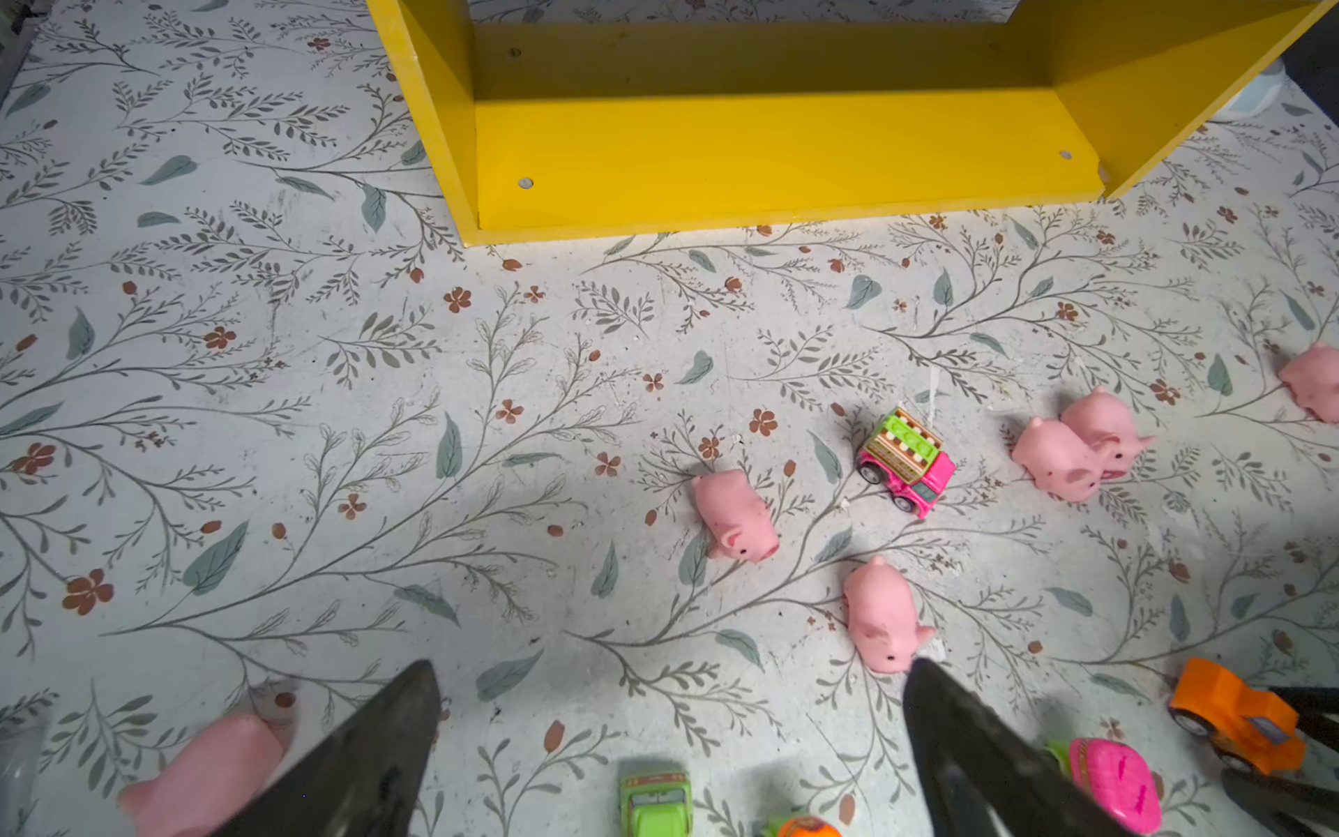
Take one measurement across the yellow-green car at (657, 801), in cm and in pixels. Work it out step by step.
Actual size: about 2.9 cm
Edges: (619, 801), (692, 801)
Apparent size = 692 - 619 = 73 px
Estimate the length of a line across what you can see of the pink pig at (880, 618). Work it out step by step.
Actual size: about 3.3 cm
Edges: (849, 636), (913, 601)
Apparent size = sqrt((913 - 849)^2 + (636 - 601)^2) = 73 px
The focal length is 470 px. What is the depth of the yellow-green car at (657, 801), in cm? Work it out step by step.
Depth = focal length * actual size / apparent size = 470 * 2.9 / 73 = 18.7 cm
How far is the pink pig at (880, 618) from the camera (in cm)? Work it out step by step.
Depth = focal length * actual size / apparent size = 470 * 3.3 / 73 = 21.2 cm
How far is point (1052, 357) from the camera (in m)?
0.32
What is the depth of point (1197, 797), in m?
0.22
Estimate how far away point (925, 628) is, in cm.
21.5
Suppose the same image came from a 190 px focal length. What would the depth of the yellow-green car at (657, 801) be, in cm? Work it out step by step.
Depth = focal length * actual size / apparent size = 190 * 2.9 / 73 = 7.5 cm
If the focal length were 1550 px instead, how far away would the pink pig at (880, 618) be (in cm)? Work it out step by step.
Depth = focal length * actual size / apparent size = 1550 * 3.3 / 73 = 70.1 cm
